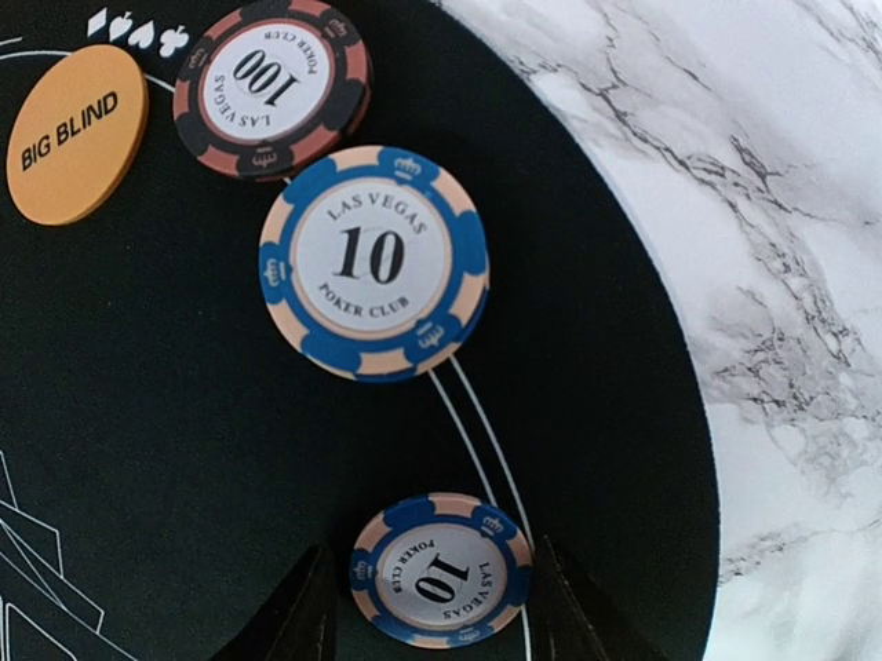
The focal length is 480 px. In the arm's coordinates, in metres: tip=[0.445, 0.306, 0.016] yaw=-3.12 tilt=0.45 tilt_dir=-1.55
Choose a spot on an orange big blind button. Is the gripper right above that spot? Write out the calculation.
Orange big blind button: at (80, 120)
Where the gripper would land: (434, 567)
Offset right in the picture ≈ -0.087 m
Offset up in the picture ≈ 0.104 m
Picture right, in the arm's axes = (cos(yaw), sin(yaw)) = (cos(-3.12), sin(-3.12)) = (-1.000, -0.022)
Picture up, in the arm's axes = (-sin(yaw), cos(yaw)) = (0.022, -1.000)
Move = offset right * picture right + offset up * picture up = -0.087 * (-1.000, -0.022) + 0.104 * (0.022, -1.000) = (0.089, -0.102) m
Goal = tip + move = (0.445, 0.306) + (0.089, -0.102) = (0.534, 0.204) m
Length of the move = sqrt(0.089^2 + (-0.102)^2) = 0.135 m
Lined up (within 0.02 m)? 0.135 >= 0.02, so no
